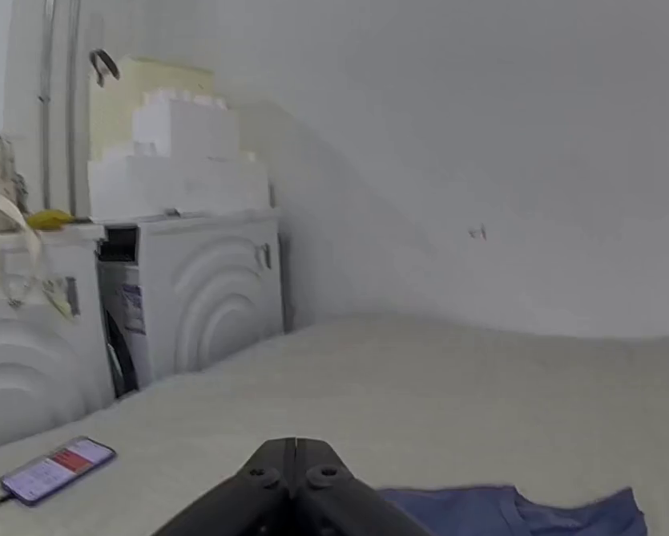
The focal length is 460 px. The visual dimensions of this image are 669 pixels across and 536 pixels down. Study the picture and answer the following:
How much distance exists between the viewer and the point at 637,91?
0.970m

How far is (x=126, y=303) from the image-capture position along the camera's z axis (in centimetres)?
94.3

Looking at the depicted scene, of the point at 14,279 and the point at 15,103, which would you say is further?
the point at 15,103

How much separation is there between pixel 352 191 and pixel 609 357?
0.881 metres

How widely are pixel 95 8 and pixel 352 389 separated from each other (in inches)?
74.45

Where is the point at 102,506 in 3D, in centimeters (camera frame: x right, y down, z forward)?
(-27.4, 29.5, 45.5)

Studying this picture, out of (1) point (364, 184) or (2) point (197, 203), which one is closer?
(2) point (197, 203)

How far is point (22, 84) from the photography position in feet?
4.437

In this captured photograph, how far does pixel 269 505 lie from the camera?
0.080 m

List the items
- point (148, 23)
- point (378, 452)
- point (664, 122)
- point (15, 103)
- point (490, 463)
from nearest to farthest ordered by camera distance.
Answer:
point (490, 463), point (378, 452), point (664, 122), point (15, 103), point (148, 23)

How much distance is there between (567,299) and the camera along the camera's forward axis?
114.2cm

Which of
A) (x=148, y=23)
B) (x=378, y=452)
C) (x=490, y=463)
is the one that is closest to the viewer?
(x=490, y=463)

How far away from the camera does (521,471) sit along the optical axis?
524 millimetres

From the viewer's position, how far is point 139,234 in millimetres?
909

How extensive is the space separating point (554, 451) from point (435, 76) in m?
1.050

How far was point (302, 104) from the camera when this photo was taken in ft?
4.764

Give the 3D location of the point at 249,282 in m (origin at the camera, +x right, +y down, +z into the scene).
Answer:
(-0.240, 0.041, 1.271)

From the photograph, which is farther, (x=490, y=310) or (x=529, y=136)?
(x=490, y=310)

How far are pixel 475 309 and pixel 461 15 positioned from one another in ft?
2.795

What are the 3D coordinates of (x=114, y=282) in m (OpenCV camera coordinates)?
(-0.498, 0.038, 0.949)

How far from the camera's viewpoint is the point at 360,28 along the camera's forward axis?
131.1 centimetres

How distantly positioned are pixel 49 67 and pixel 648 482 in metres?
2.106

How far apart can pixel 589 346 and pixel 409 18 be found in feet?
3.410
